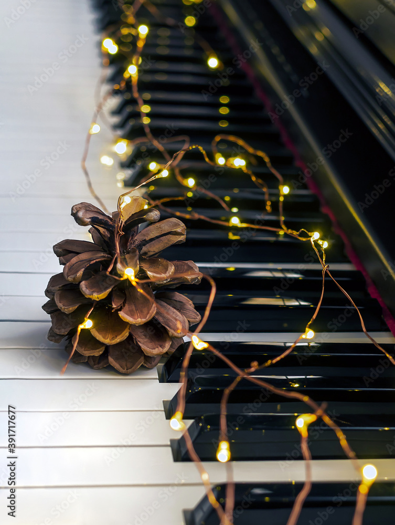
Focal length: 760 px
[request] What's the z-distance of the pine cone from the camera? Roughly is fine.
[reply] 30 centimetres.
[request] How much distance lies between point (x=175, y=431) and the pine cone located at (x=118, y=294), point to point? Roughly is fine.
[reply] 6 centimetres.
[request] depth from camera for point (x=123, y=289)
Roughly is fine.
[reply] 30 centimetres.
